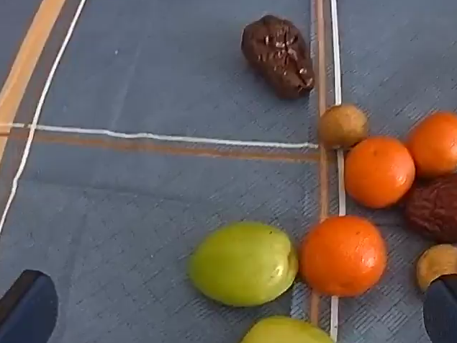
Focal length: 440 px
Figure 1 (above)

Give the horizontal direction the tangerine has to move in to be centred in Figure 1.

left

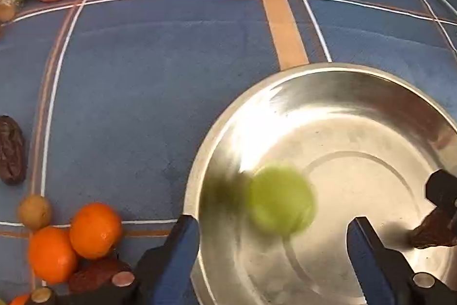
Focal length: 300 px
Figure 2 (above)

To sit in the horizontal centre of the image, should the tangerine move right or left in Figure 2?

right

